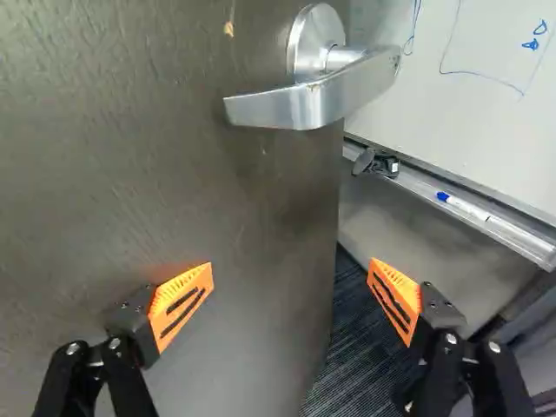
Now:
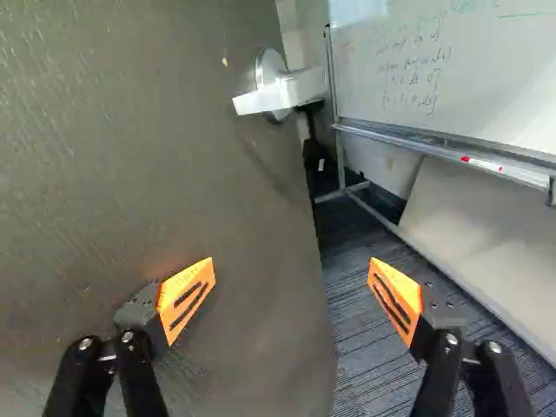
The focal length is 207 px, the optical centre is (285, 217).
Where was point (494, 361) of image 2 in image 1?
on the gripper
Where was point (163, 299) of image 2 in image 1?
moved
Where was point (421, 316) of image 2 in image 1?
on the gripper
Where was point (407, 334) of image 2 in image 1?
on the gripper
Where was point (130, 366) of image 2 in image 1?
on the gripper
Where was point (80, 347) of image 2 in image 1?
on the gripper
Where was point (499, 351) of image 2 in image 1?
on the gripper
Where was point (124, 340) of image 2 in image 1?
on the gripper
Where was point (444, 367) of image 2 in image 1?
on the gripper
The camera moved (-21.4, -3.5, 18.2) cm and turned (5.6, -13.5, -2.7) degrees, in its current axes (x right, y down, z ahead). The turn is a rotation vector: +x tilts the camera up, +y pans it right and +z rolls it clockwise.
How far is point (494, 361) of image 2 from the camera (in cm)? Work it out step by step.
Same point in image 1: it moves with the camera, so can't triangulate
Depth ≈ 9.0 cm
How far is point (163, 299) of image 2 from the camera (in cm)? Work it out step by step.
Same point in image 1: it moved, so can't triangulate
Depth ≈ 12.6 cm
